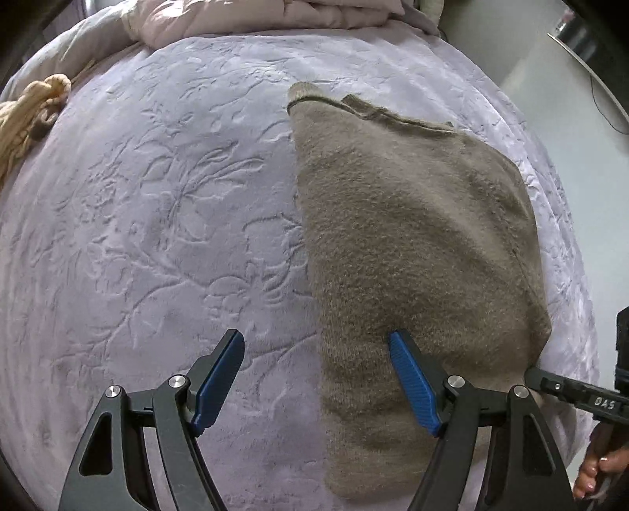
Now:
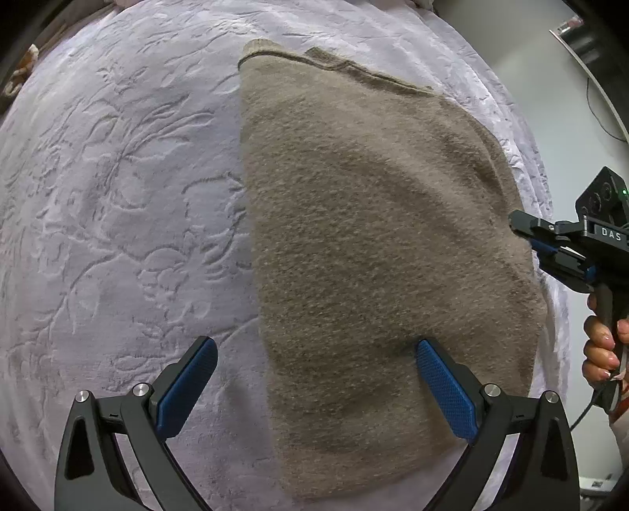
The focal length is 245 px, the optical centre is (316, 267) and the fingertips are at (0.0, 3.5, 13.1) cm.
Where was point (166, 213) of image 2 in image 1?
[228, 246]
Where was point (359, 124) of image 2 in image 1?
[399, 172]
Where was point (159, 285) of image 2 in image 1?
[223, 307]
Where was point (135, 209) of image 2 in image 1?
[198, 242]
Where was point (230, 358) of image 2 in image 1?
[287, 371]
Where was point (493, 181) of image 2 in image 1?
[518, 209]
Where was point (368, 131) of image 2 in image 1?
[407, 178]
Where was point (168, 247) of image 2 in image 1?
[232, 276]
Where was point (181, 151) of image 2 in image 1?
[237, 192]
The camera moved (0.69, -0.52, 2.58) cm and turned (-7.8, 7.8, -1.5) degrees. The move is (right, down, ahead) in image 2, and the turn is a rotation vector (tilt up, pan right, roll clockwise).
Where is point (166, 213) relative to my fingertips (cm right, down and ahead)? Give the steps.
Match in image 1: (228, 246)
Lens distortion: too large to triangulate
Depth by eye ≈ 11.8 cm
Right of the camera ≈ -8.6 cm
Down from the camera ≈ -3.1 cm
Offset = (right, down, depth) − fingertips = (-8.6, -3.1, 11.8) − (0.0, 3.5, 13.1) = (-8.6, -6.6, -1.3) cm
Is that point where the fingertips would close? no
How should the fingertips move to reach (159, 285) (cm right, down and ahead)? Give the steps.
Match in image 1: (223, 307)
Lens distortion: too large to triangulate
Depth by eye ≈ 11.3 cm
Right of the camera ≈ -8.6 cm
Down from the camera ≈ 0.9 cm
Offset = (right, down, depth) − fingertips = (-8.6, 0.9, 11.3) − (0.0, 3.5, 13.1) = (-8.6, -2.6, -1.8) cm
Is that point where the fingertips would close? no
